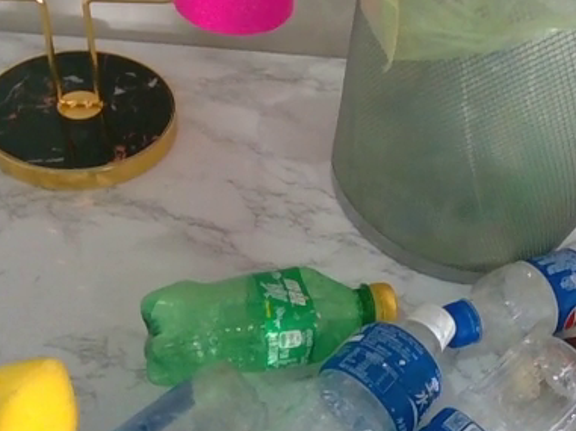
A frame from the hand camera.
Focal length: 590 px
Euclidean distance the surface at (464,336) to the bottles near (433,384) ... 6.1 cm
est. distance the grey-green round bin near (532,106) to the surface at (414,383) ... 16.8 cm
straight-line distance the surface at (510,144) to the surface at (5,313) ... 33.5 cm
